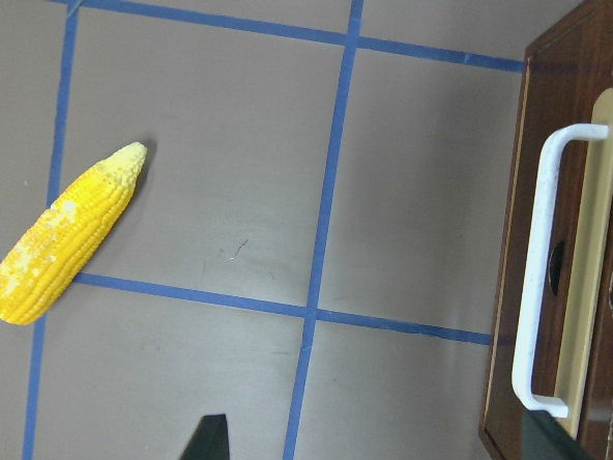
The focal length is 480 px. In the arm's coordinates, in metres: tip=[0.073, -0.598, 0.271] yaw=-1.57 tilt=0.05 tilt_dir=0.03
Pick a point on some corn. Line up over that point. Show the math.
Corn: at (60, 242)
Where the gripper would land: (351, 295)
Error right in the picture ≈ -0.234 m
Error up in the picture ≈ 0.054 m
Picture right, in the arm's axes = (cos(yaw), sin(yaw)) = (cos(-1.57), sin(-1.57)) = (0.001, -1.000)
Picture up, in the arm's axes = (-sin(yaw), cos(yaw)) = (1.000, 0.001)
Move = error right × picture right + error up × picture up = -0.234 × (0.001, -1.000) + 0.054 × (1.000, 0.001) = (0.054, 0.234) m
New position = tip + move = (0.073, -0.598) + (0.054, 0.234) = (0.127, -0.364) m
Distance to move = √(0.054² + 0.234²) = 0.240 m
Lined up to begin with (within 0.02 m)? 0.240 ≥ 0.02, so no
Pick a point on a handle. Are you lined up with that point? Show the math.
Handle: at (521, 380)
Where the gripper would land: (351, 295)
Error right in the picture ≈ 0.094 m
Error up in the picture ≈ -0.027 m
Picture right, in the arm's axes = (cos(yaw), sin(yaw)) = (cos(-1.57), sin(-1.57)) = (0.001, -1.000)
Picture up, in the arm's axes = (-sin(yaw), cos(yaw)) = (1.000, 0.001)
Move = error right × picture right + error up × picture up = 0.094 × (0.001, -1.000) + (-0.027) × (1.000, 0.001) = (-0.027, -0.094) m
New position = tip + move = (0.073, -0.598) + (-0.027, -0.094) = (0.046, -0.692) m
Distance to move = √((-0.027)² + (-0.094)²) = 0.098 m
Lined up (within 0.02 m)? 0.098 ≥ 0.02, so no
